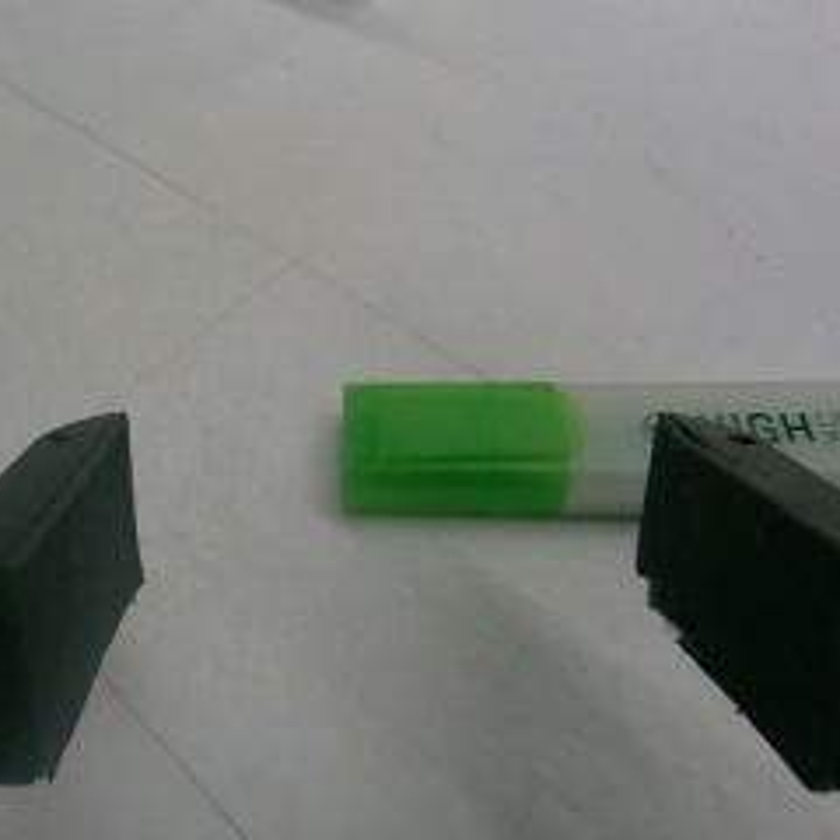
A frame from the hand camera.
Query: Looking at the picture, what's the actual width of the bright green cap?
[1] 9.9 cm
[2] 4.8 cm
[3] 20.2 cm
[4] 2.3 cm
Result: 4
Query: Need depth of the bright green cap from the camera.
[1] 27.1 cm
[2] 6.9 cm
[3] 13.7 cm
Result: 3
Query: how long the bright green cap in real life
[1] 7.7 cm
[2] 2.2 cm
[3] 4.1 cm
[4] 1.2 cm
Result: 3
